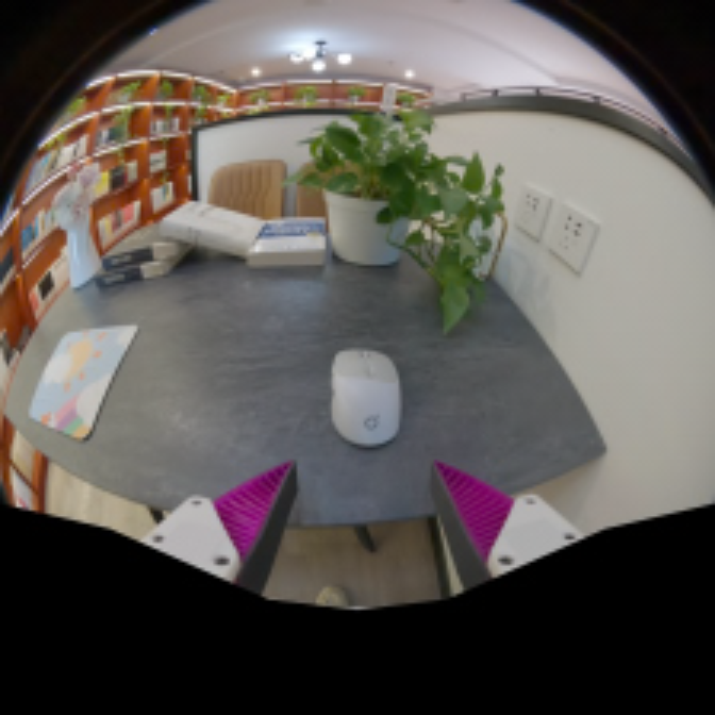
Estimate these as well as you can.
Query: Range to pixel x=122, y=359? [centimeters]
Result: about 27.5 centimeters
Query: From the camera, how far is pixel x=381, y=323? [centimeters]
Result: about 36.6 centimeters
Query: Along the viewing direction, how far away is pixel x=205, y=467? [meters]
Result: about 0.202 meters
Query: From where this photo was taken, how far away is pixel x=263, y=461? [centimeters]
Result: about 21.6 centimeters
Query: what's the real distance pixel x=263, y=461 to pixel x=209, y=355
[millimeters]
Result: about 154 millimeters
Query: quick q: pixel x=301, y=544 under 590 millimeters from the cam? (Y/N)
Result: N
